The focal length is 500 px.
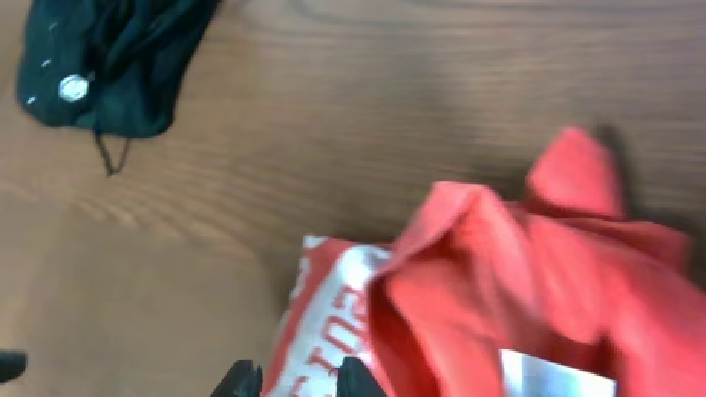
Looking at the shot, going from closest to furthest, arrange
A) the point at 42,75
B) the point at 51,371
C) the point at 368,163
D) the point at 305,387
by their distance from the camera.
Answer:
1. the point at 305,387
2. the point at 368,163
3. the point at 51,371
4. the point at 42,75

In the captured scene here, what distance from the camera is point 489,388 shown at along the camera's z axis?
196 millimetres

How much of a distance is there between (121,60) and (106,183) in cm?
13.4

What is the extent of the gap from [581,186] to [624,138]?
0.061 metres

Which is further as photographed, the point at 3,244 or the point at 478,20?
the point at 3,244

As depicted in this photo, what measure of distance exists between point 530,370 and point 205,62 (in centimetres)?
43.7

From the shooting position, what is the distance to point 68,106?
0.468m

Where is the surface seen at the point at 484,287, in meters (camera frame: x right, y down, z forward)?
(0.057, 0.039, 0.223)

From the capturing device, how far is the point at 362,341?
10.70 inches

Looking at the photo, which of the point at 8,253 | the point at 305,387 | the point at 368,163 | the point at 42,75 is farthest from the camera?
the point at 8,253

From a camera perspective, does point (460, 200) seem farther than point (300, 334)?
No

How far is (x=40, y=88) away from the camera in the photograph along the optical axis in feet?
1.558

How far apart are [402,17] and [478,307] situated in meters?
0.262

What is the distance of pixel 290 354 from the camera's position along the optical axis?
0.958 feet

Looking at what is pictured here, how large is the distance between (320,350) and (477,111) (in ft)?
0.596

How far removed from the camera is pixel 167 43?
500mm

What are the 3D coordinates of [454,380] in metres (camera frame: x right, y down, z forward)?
(0.040, 0.073, 0.201)

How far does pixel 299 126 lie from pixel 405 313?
0.732 feet

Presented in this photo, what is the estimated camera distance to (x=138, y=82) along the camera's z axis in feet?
1.565

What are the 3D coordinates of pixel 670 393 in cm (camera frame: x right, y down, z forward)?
(11.8, 7.3, 19.7)

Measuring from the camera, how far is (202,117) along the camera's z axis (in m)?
0.475

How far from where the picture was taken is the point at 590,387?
0.194 metres

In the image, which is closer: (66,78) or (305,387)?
(305,387)
